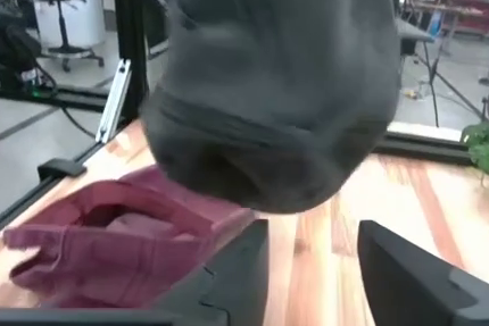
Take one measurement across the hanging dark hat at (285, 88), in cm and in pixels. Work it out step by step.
Real size ≈ 10.3 cm
Endpoints: (155, 88), (400, 88)
Apparent size = 400 - 155 = 245 px
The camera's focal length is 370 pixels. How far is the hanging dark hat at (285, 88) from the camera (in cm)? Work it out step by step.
Distance from the camera = focal length · real size / apparent size = 370 · 10.3 / 245 = 15.6 cm
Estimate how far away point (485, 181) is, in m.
0.625
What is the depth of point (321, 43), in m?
0.138
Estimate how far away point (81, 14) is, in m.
3.743
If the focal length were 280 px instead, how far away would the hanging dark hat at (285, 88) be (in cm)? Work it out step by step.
Distance from the camera = focal length · real size / apparent size = 280 · 10.3 / 245 = 11.8 cm
